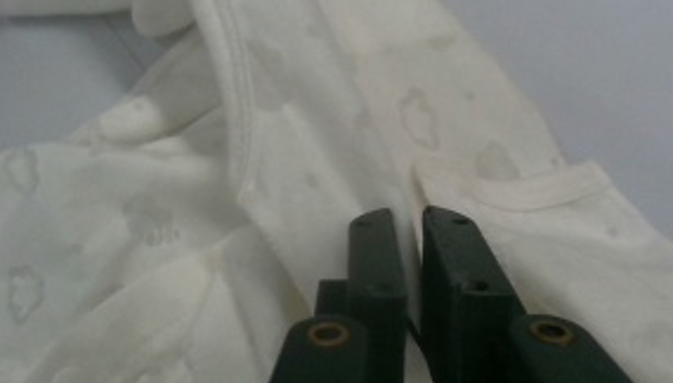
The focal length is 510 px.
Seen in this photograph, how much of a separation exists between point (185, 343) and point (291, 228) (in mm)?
42

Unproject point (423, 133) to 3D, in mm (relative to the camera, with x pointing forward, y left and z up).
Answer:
(159, -27, 18)

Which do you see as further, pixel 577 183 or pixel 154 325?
pixel 577 183

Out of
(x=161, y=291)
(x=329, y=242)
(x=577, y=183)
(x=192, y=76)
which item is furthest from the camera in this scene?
(x=192, y=76)

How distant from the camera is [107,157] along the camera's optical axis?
0.521 ft

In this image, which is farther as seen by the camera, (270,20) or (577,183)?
(577,183)

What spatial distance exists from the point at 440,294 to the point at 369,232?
0.065 feet

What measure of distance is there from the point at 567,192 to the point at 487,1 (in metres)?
0.11

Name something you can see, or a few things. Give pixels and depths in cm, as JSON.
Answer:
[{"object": "fabric", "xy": [97, 247], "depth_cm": 14.3}]

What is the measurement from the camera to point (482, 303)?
0.248 ft

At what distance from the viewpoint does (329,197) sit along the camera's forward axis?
11.9 centimetres

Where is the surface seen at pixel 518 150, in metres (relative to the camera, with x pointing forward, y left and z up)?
(0.165, -0.059, 0.013)

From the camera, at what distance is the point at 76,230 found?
14.6cm

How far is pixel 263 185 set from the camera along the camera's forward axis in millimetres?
119

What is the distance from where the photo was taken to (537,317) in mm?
72

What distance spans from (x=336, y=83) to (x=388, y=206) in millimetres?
32

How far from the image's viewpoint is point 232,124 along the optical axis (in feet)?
0.40

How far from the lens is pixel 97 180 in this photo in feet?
0.51
